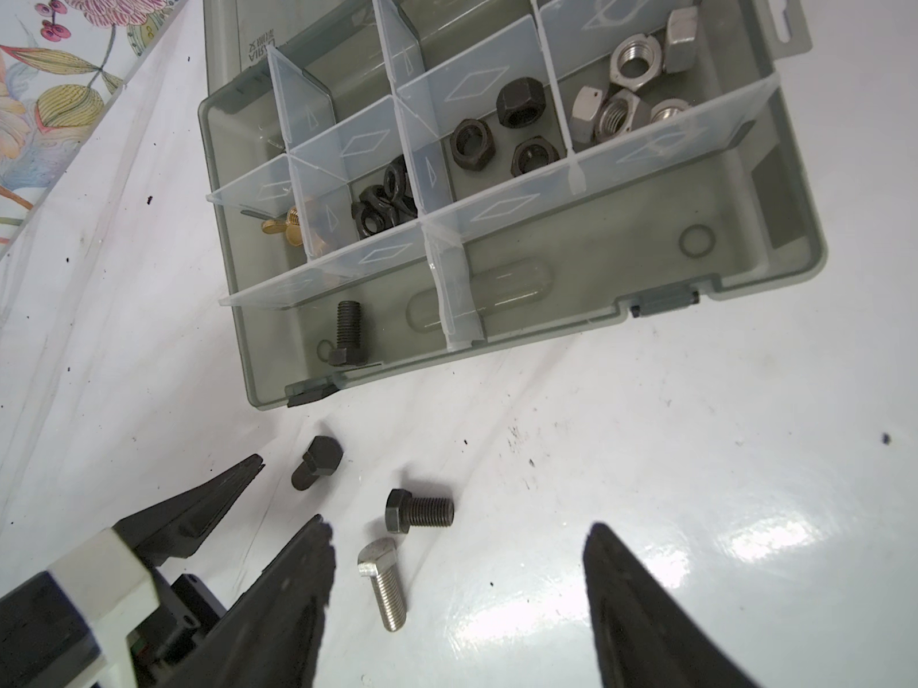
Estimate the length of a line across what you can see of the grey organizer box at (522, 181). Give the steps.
Actual size ≈ 31.1 cm
Opposite edges: (215, 206), (799, 159)
Size in the image = √((799 − 215)² + (206 − 159)²) = 586 px
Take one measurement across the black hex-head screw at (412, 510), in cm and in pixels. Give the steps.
Actual size ≈ 4.2 cm
Opposite edges: (385, 510), (454, 510)
Size in the image = 454 − 385 = 69 px
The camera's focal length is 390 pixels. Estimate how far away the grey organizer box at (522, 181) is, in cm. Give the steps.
Depth = focal length × actual size ÷ size in the image = 390 × 31.1 ÷ 586 = 20.7 cm
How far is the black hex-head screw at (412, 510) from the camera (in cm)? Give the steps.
Depth = focal length × actual size ÷ size in the image = 390 × 4.2 ÷ 69 = 23.7 cm
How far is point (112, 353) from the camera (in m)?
0.386
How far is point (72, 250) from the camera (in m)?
0.412
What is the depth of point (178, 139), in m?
0.348
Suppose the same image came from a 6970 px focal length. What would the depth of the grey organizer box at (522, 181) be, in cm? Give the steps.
Depth = focal length × actual size ÷ size in the image = 6970 × 31.1 ÷ 586 = 369.9 cm
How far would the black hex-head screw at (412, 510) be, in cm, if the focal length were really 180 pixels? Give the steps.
Depth = focal length × actual size ÷ size in the image = 180 × 4.2 ÷ 69 = 11.0 cm
